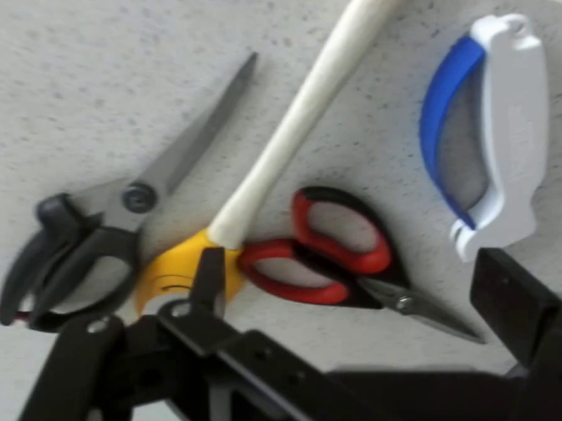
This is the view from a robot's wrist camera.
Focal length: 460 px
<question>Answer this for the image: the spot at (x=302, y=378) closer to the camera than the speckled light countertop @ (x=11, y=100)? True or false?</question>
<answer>true</answer>
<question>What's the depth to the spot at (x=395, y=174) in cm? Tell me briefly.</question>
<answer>Maybe 26.8 cm.</answer>
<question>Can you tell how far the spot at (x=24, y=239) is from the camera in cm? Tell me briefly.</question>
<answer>Approximately 28.1 cm.</answer>
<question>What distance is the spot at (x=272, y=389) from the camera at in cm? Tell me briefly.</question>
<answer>About 8.1 cm.</answer>
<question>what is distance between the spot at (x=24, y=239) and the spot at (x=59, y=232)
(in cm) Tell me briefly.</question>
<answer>Just about 4.4 cm.</answer>
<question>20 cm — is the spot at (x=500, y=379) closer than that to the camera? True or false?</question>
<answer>true</answer>
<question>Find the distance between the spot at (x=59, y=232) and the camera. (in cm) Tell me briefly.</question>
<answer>About 25.5 cm.</answer>
